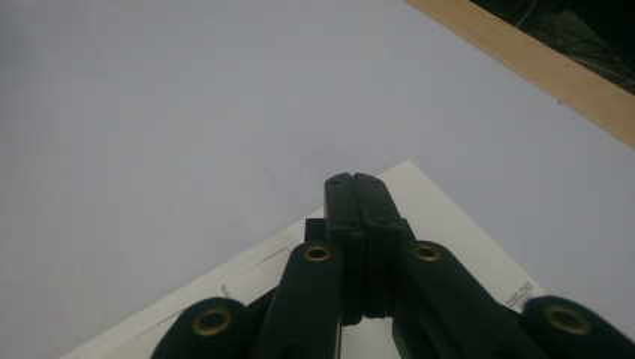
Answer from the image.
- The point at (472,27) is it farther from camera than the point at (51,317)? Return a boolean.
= true
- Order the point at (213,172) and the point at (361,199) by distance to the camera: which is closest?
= point at (361,199)
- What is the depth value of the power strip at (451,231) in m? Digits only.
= 0.148
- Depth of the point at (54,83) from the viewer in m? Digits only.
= 0.228
